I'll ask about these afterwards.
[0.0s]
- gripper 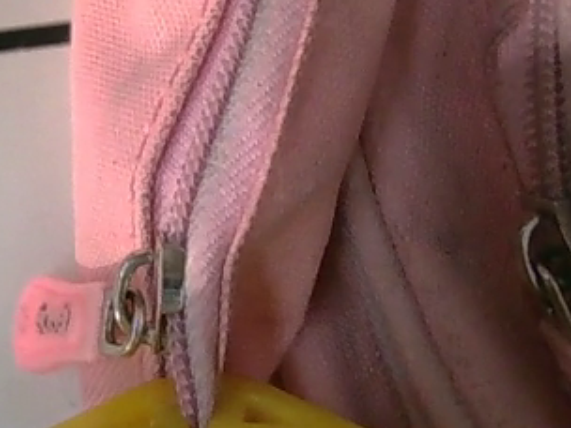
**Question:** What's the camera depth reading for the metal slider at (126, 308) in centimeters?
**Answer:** Approximately 8.8cm.

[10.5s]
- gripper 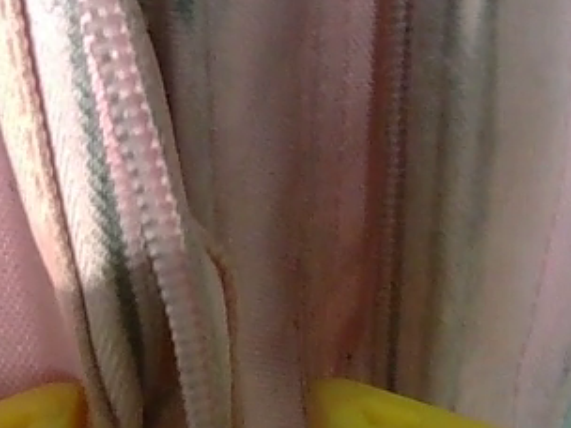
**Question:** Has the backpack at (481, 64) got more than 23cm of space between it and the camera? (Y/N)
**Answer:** N.

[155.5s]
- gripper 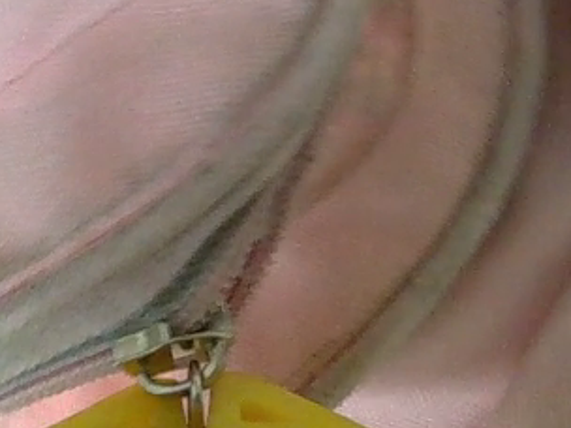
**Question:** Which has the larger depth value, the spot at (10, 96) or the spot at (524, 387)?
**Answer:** The spot at (524, 387).

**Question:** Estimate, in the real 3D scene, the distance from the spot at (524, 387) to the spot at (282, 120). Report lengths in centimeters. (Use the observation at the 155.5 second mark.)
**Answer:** Approximately 5.9cm.

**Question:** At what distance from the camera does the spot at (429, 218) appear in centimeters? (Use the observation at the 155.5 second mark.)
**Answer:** Approximately 11.7cm.

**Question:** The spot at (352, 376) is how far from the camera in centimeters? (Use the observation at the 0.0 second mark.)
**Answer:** Approximately 10.9cm.

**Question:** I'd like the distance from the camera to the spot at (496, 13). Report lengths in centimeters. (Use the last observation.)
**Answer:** Approximately 11.8cm.

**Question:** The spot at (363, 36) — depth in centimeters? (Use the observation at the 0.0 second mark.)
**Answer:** Approximately 8.9cm.

